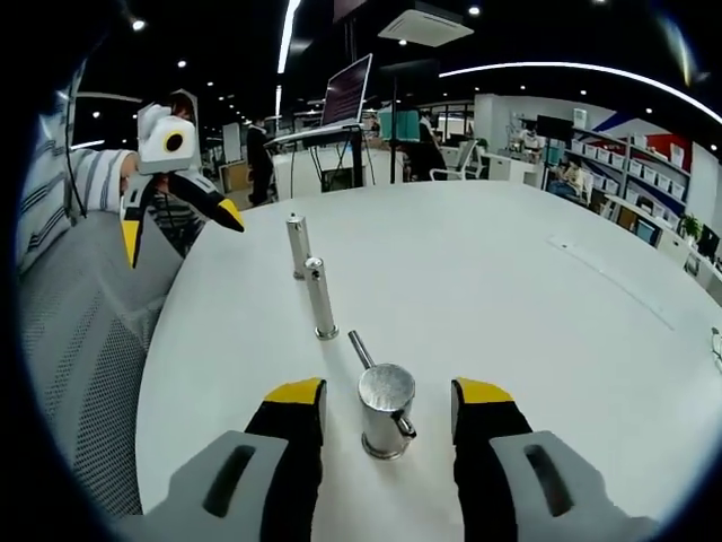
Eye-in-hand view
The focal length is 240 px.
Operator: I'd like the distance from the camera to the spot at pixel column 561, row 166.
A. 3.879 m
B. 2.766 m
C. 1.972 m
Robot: B
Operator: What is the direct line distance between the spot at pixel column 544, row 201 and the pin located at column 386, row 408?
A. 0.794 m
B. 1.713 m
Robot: A
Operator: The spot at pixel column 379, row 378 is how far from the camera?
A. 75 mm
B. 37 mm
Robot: A
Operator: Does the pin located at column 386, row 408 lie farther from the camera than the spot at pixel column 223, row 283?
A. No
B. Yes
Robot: A
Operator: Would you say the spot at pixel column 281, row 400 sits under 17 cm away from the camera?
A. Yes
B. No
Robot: A
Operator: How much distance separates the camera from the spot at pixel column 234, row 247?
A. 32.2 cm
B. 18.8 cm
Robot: A
